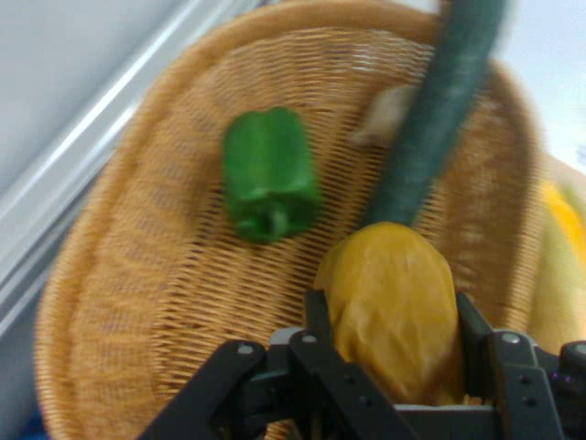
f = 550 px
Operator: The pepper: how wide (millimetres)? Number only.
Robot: 61
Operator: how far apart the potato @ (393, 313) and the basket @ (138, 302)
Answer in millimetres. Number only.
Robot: 257
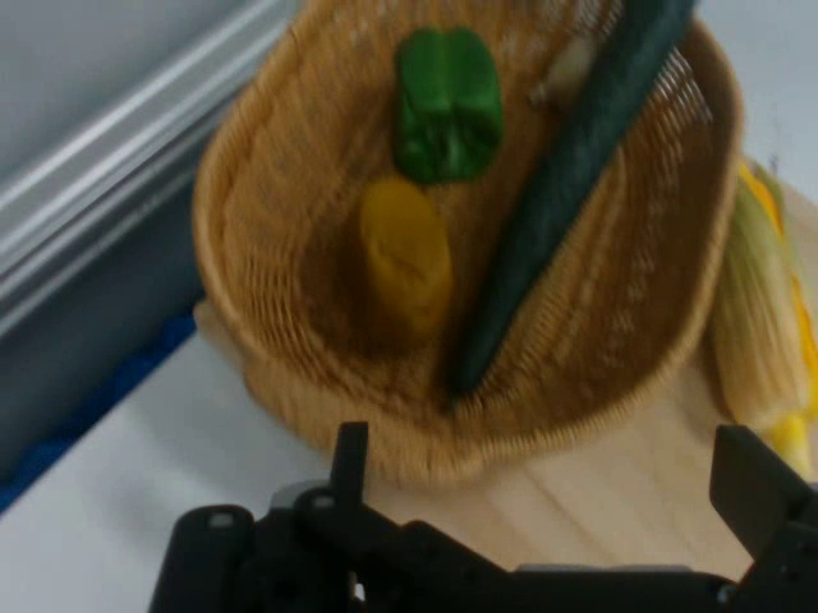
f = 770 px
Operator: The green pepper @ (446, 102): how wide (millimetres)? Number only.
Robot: 60
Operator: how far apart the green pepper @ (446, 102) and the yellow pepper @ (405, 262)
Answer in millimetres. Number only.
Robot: 109
